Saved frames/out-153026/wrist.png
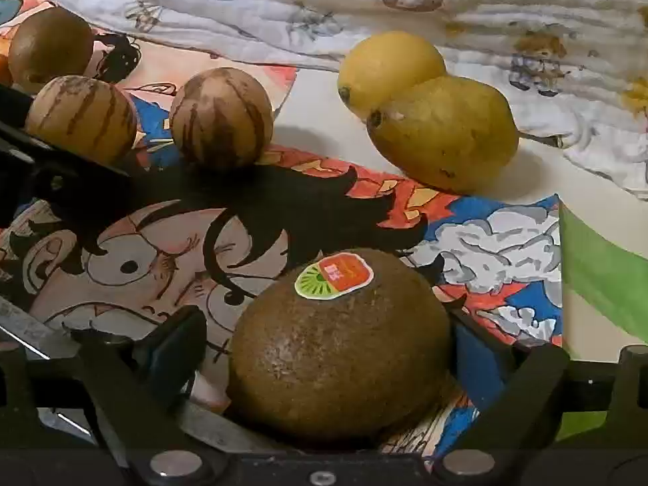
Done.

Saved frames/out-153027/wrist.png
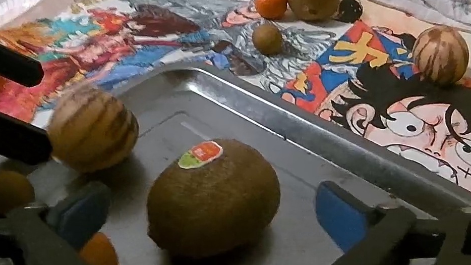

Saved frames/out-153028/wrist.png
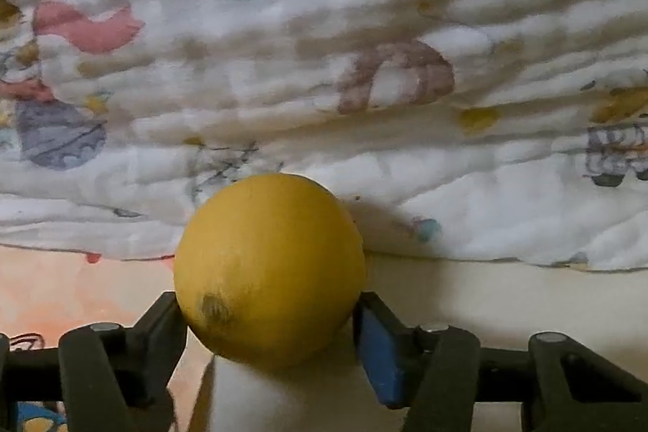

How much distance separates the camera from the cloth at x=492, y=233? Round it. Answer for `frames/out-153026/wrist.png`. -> 22 cm.
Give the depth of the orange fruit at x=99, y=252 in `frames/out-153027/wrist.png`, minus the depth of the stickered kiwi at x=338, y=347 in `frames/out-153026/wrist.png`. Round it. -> 3 cm.
